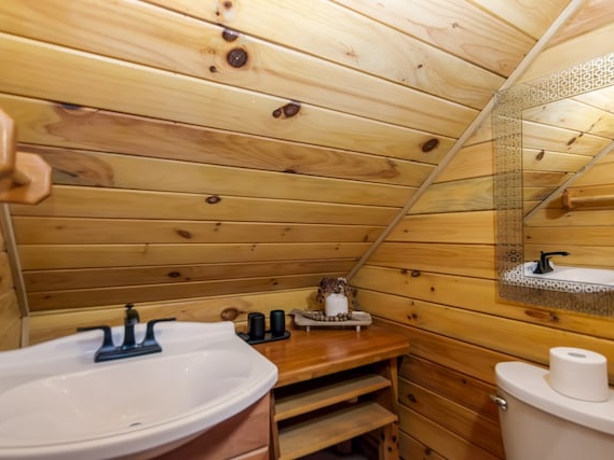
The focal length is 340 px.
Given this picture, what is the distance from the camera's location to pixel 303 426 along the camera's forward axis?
1272 mm

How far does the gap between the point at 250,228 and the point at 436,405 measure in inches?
40.8

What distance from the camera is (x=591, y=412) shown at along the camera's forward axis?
795 mm

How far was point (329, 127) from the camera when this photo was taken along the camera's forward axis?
1017mm

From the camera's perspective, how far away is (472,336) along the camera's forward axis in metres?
1.26

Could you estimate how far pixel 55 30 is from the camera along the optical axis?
630 millimetres

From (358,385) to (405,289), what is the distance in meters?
0.46

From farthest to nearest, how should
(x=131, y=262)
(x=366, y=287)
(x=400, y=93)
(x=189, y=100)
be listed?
(x=366, y=287)
(x=131, y=262)
(x=400, y=93)
(x=189, y=100)

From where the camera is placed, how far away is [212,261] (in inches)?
52.8

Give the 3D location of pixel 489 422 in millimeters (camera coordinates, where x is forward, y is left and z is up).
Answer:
(1196, -638, -677)

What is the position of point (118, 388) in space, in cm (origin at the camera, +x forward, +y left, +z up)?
(100, 57, -48)

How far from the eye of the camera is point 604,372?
0.84 metres

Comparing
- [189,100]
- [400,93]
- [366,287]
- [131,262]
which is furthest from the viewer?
[366,287]

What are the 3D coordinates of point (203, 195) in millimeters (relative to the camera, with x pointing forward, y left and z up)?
(1063, 329, 110)

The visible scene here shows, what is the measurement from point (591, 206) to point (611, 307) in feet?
0.93

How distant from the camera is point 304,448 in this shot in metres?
1.15

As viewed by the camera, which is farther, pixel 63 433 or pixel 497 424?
pixel 497 424

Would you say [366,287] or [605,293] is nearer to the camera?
[605,293]

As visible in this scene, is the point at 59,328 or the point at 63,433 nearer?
the point at 63,433

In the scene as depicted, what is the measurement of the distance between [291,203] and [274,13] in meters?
0.63

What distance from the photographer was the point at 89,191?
0.91 m

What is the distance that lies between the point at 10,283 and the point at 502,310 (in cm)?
160

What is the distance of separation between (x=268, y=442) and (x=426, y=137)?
1.09 meters
